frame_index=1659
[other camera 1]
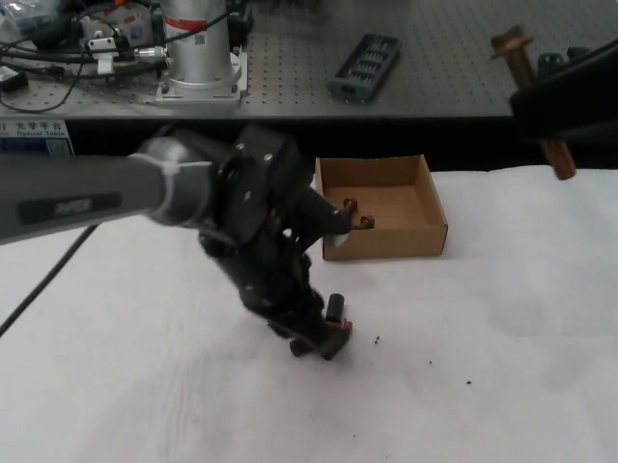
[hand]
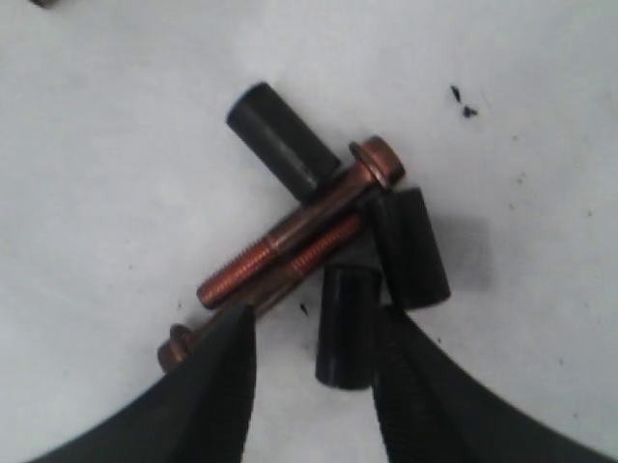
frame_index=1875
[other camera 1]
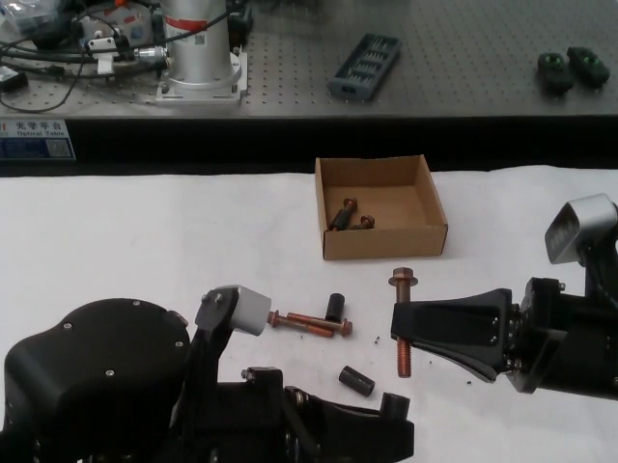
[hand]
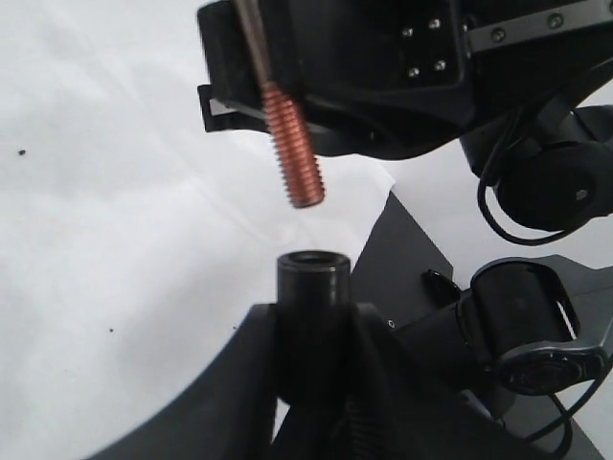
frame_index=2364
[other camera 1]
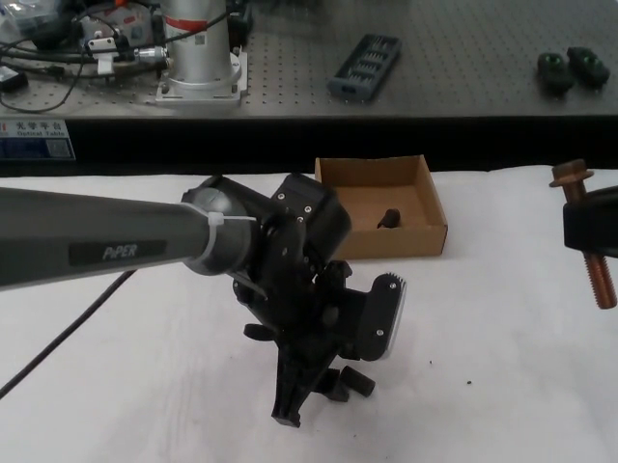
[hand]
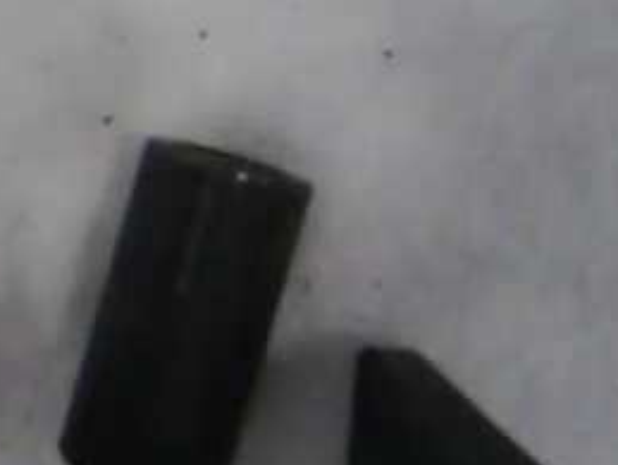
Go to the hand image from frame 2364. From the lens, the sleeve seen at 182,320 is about 4.4 inches away.
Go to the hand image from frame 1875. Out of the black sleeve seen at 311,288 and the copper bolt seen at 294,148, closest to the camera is the black sleeve.
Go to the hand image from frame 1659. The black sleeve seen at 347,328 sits 5.5 inches from the camera.
